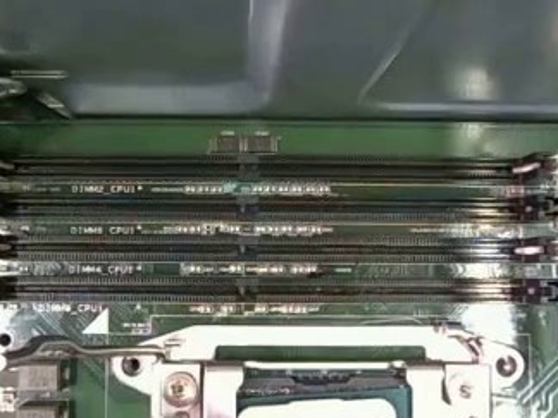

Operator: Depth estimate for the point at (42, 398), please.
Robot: 6.5 inches
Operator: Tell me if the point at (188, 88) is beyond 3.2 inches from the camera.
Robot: yep
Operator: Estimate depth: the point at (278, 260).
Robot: 6.8 inches
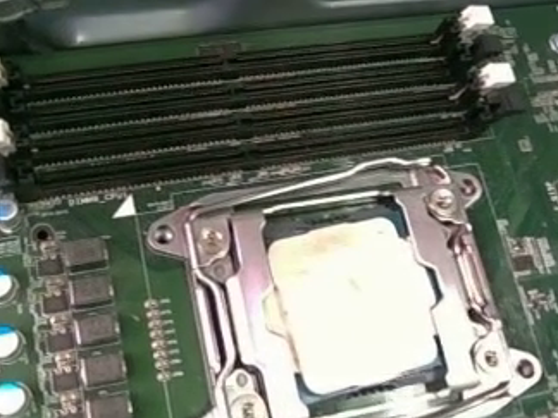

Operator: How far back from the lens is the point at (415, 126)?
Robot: 8.4 inches
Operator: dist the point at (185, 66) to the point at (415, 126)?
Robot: 2.9 inches
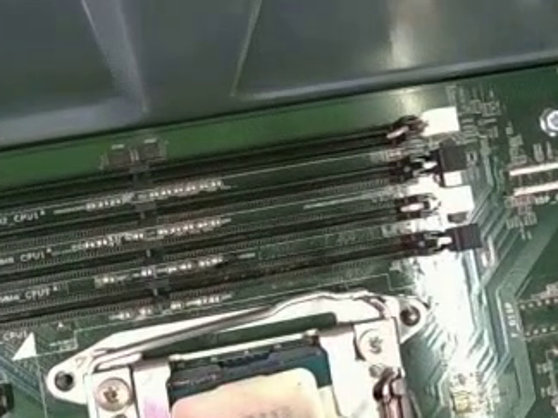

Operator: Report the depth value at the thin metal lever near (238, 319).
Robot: 7.1 inches
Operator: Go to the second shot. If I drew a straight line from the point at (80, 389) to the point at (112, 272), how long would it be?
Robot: 1.2 inches
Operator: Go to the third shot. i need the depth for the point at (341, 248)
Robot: 7.4 inches
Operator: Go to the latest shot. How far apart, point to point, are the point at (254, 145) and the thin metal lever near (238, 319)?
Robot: 1.8 inches
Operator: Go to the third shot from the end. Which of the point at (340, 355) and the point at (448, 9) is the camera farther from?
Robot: the point at (340, 355)
